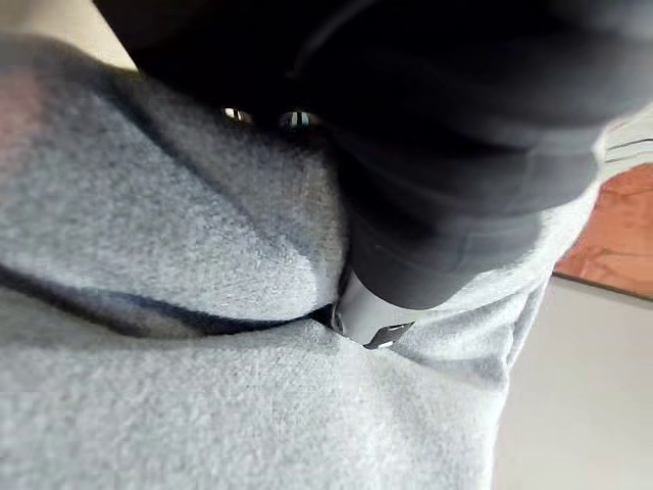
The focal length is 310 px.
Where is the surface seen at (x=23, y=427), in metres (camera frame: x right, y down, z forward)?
(-0.067, 0.037, 0.065)

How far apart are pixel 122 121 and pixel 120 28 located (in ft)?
0.08

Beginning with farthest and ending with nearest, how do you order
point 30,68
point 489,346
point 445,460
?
point 489,346
point 445,460
point 30,68

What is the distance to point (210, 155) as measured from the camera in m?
0.07

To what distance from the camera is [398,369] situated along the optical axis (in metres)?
0.11

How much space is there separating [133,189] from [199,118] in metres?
0.02

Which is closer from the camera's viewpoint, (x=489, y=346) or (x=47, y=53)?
(x=47, y=53)

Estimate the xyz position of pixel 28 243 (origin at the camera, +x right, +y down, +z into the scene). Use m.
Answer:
(-0.067, -0.003, 0.067)

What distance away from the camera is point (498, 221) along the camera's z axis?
0.07 m

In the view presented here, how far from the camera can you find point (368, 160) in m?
0.07

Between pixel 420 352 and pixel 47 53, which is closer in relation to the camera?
pixel 47 53

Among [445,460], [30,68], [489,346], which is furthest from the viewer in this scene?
[489,346]

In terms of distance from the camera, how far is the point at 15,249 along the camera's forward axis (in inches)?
2.62

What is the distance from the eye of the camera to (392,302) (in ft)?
0.25

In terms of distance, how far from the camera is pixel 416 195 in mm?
68

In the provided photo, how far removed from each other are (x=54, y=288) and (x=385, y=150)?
0.09m

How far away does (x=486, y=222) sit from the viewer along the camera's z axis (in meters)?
0.07

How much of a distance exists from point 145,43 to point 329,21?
4.9 centimetres

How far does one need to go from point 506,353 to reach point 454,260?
3.26 inches

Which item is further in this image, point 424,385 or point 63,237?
point 424,385

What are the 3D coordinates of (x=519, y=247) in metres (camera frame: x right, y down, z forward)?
(0.049, -0.002, 0.081)

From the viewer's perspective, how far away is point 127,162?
71mm

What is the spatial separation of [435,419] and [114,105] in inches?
4.86
